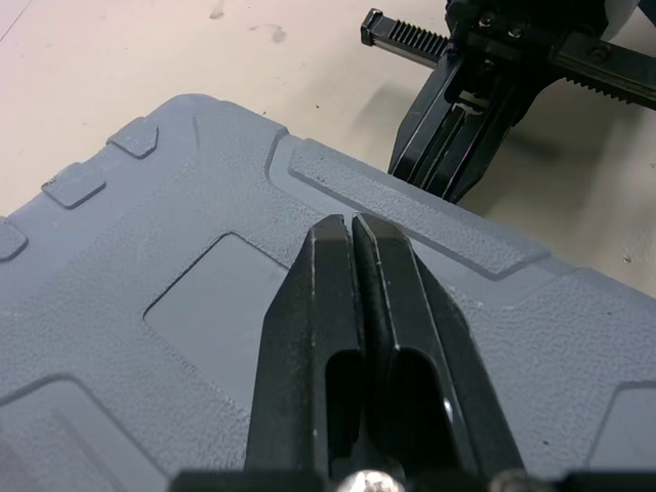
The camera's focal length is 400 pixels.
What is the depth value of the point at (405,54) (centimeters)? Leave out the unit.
17.1
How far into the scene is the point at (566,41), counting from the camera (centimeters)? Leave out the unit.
12.5
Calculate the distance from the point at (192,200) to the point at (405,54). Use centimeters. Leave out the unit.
11.3
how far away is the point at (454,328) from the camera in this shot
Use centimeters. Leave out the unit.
6.3
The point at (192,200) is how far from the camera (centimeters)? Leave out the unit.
11.9
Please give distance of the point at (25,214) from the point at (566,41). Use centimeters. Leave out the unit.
17.6
